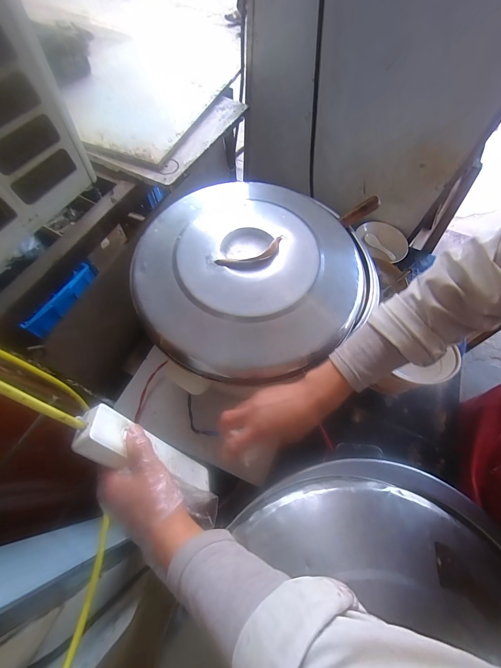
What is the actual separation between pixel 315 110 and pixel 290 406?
0.747 m

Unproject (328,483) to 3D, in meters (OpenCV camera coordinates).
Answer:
(0.103, 0.189, 0.381)

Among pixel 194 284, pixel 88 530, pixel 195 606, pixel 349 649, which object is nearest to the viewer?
pixel 349 649

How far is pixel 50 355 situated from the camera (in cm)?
61.2

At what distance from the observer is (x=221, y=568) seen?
10.47 inches

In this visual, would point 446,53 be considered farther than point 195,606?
Yes

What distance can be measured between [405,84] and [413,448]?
0.844 meters

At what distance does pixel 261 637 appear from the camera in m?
0.217

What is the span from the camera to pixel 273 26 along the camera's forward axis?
0.704m

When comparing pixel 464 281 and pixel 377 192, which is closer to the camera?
pixel 464 281

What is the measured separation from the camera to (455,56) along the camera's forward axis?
0.596m

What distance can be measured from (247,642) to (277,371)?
0.965 ft

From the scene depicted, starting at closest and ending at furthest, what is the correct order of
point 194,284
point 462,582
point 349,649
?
point 349,649
point 462,582
point 194,284

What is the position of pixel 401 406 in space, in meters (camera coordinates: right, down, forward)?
(0.371, 0.171, 0.702)

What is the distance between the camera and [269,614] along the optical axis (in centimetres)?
22.6

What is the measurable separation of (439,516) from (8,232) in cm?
73.8

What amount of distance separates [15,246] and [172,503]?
482 mm

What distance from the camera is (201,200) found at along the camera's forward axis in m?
0.579

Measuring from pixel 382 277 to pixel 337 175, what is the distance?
0.329m

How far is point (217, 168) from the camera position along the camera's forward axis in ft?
2.261

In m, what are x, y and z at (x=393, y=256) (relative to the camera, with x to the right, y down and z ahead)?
(0.427, -0.233, 0.837)

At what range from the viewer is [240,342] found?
1.516 feet

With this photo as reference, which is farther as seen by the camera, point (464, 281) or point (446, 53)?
point (446, 53)
